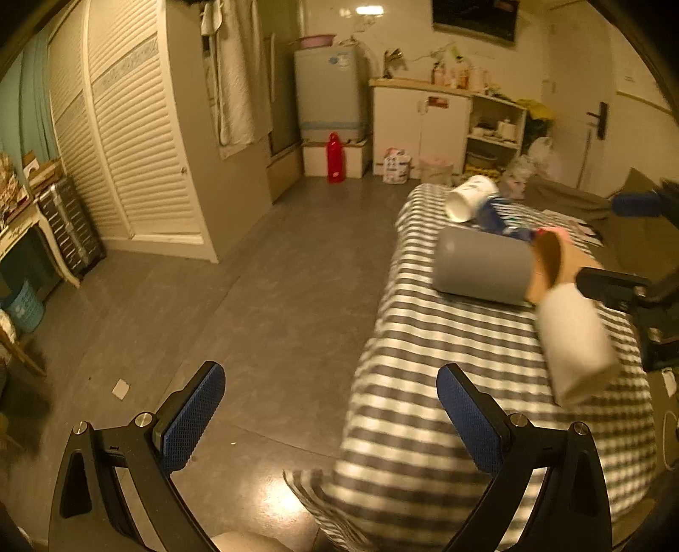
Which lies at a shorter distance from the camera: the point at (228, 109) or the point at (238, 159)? The point at (228, 109).
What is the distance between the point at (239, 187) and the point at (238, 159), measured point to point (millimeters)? 154 mm.
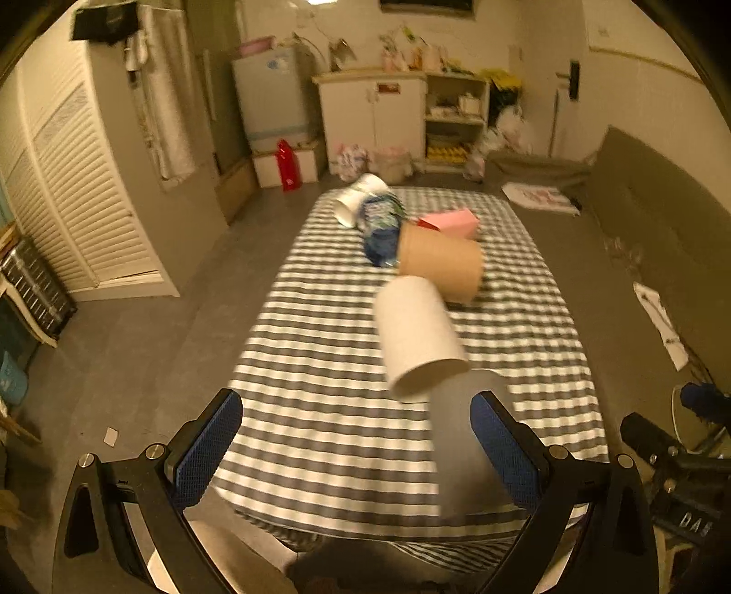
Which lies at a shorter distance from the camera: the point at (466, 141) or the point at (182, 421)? The point at (182, 421).
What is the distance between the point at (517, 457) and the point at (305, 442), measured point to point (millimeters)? 194 mm.
